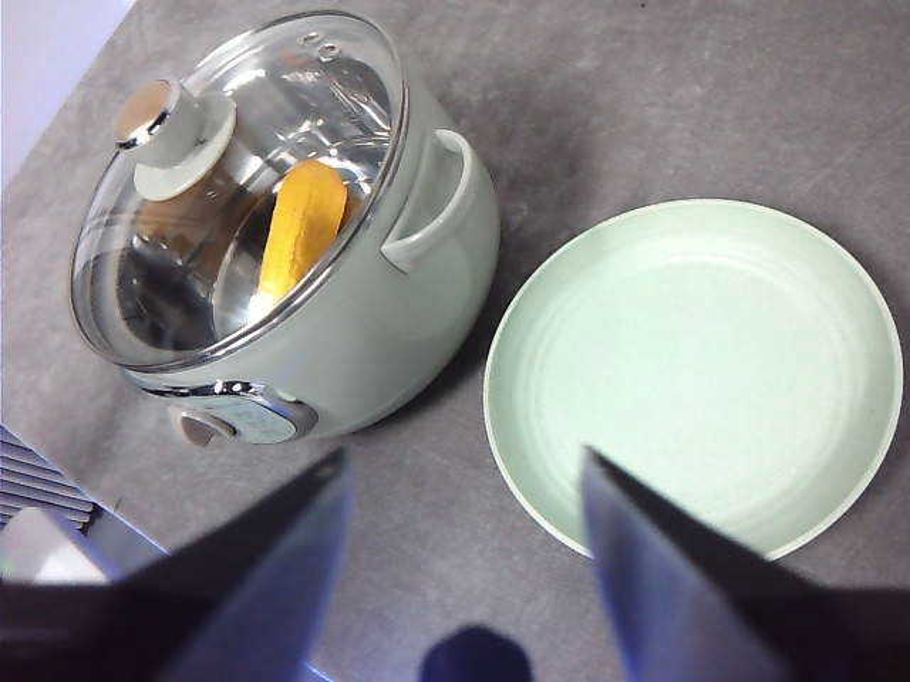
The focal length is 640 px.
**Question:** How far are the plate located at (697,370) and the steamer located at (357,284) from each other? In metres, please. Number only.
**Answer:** 0.182

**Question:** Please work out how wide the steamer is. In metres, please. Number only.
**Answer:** 0.220

